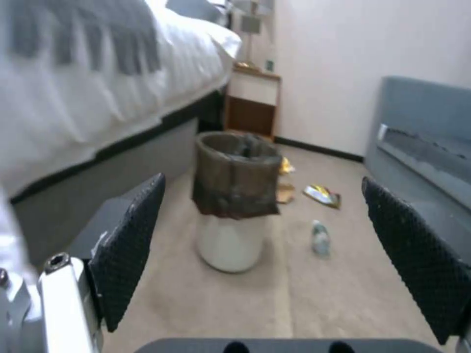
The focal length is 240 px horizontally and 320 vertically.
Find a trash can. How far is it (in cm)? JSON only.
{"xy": [238, 165], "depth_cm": 55.1}
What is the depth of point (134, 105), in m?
0.635
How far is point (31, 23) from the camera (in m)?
0.347
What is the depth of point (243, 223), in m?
0.598
